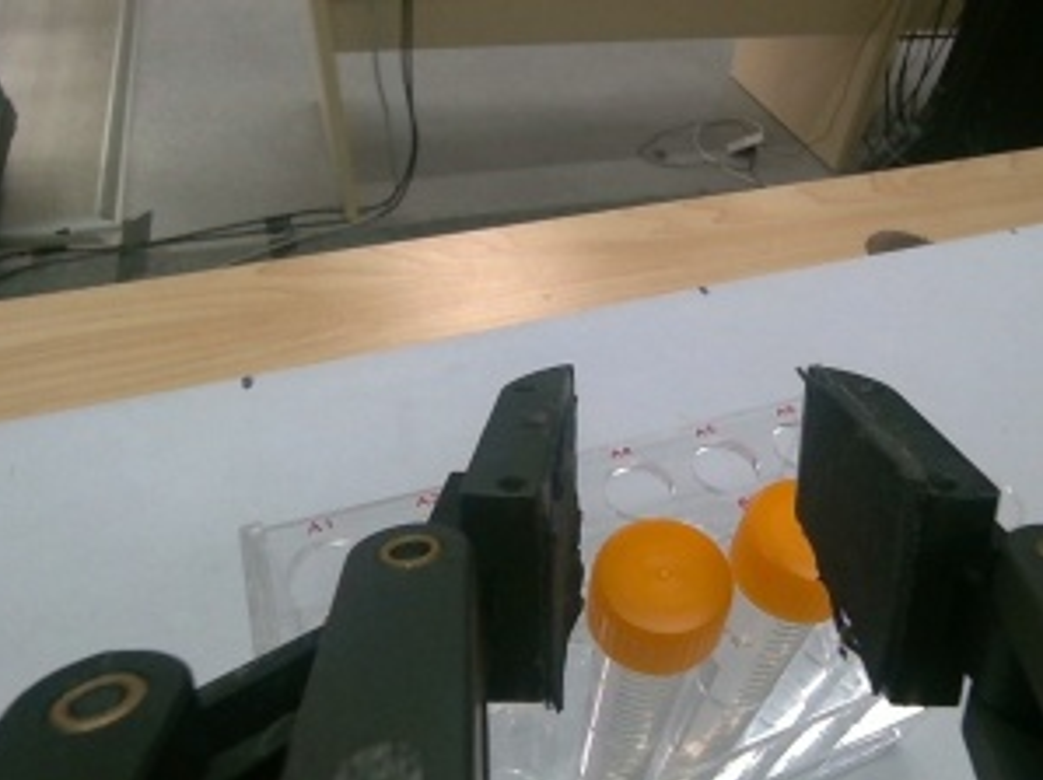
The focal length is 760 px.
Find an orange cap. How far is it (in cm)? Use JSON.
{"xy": [659, 571], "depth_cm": 10.8}
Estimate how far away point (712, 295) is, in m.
0.354
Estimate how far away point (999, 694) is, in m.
0.073
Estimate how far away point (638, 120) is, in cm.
197.2
